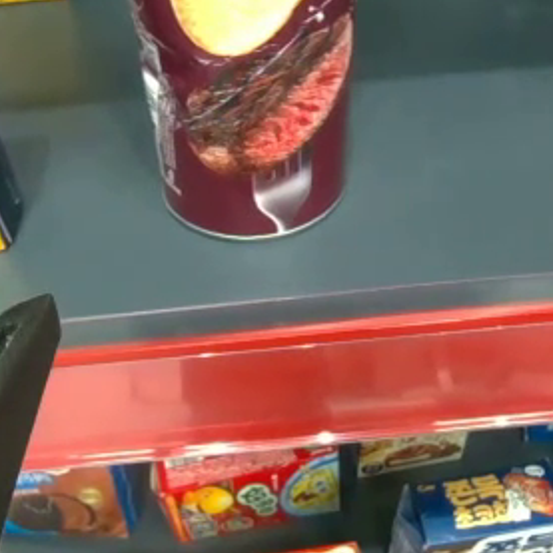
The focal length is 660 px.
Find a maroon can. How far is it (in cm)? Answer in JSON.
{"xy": [246, 52], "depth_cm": 16.9}
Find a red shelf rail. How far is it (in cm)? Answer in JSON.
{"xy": [378, 376], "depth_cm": 20.0}
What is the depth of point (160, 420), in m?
0.20
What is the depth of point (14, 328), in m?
0.11
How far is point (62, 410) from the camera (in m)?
0.20
